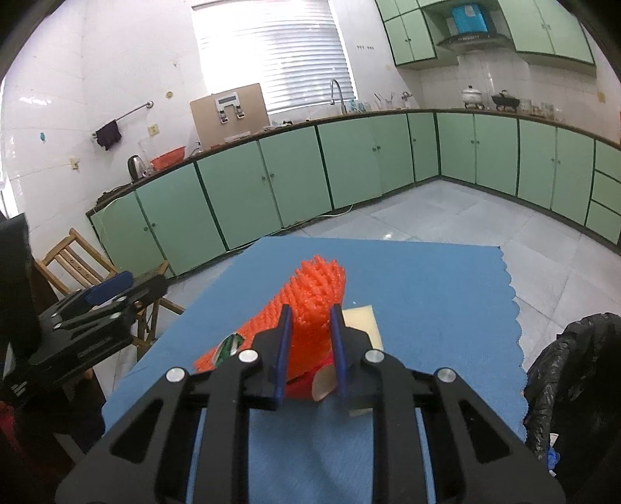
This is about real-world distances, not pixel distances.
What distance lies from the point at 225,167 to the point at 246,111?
19.02 inches

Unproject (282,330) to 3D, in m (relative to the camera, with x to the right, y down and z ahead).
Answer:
(-0.012, 0.031, 0.094)

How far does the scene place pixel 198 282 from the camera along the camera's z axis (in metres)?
1.483

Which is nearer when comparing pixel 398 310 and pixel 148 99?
pixel 398 310

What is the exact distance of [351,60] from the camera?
181.2cm

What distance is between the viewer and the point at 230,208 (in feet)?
4.996

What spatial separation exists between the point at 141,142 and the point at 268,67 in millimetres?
1253

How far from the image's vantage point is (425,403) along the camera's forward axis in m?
0.061

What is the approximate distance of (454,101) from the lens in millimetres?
1918

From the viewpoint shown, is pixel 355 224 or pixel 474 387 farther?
pixel 355 224

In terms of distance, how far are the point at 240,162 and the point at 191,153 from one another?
1.813 feet

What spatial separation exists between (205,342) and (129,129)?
204.3 cm

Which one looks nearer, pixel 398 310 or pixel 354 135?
pixel 398 310

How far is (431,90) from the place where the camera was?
6.951 feet

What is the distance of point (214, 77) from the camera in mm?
1462

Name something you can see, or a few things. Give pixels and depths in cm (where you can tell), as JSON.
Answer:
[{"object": "blue mat", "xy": [427, 295], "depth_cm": 32.1}, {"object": "orange foam net", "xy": [316, 299]}, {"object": "black bin bag", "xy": [575, 384]}]

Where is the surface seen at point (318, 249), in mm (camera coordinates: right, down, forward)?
(14, -8, 505)

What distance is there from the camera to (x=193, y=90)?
1.433m
